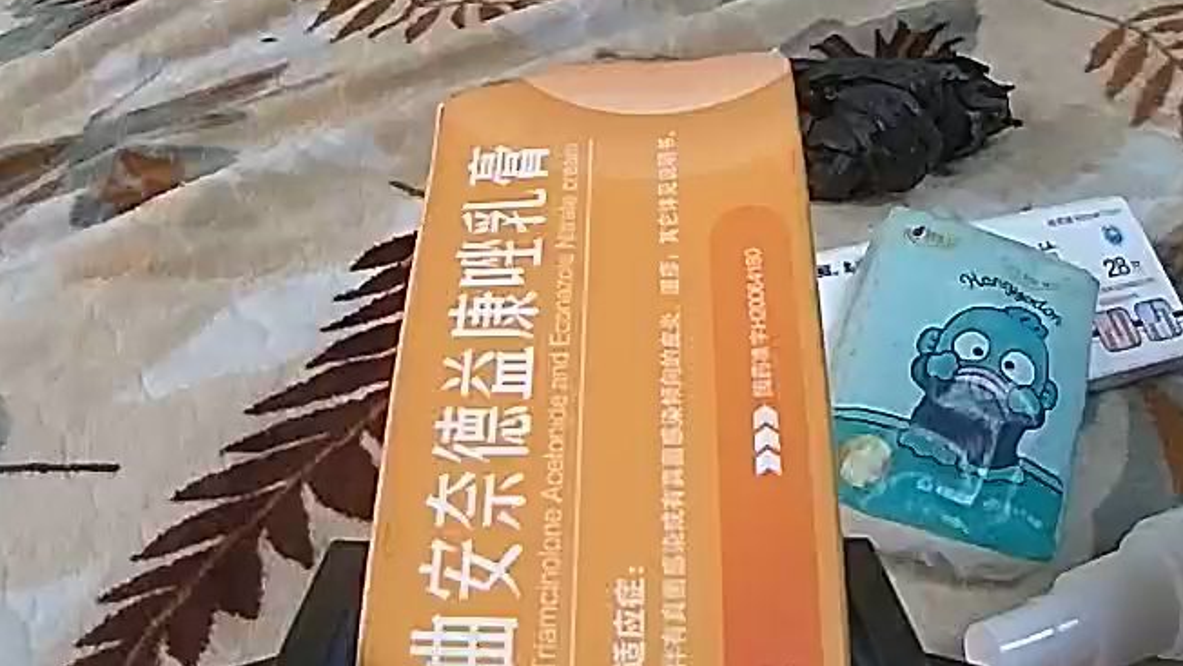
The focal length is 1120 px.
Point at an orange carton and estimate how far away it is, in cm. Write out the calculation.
Location: (617, 507)
Edges: (376, 514), (835, 503)
Span in pixels = √((835 − 376)² + (514 − 503)²) = 459 px
True span ≈ 4.4 cm
Distance from the camera = focal length × true span ÷ span in pixels = 1120 × 4.4 ÷ 459 = 10.7 cm
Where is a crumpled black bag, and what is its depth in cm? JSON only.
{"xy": [908, 126], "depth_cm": 31.6}
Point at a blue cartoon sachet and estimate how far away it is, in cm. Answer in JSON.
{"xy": [953, 416], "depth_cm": 21.7}
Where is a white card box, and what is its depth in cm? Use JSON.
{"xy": [1134, 298], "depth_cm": 26.2}
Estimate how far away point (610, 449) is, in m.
0.108
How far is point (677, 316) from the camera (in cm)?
11.6
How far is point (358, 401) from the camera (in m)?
0.272
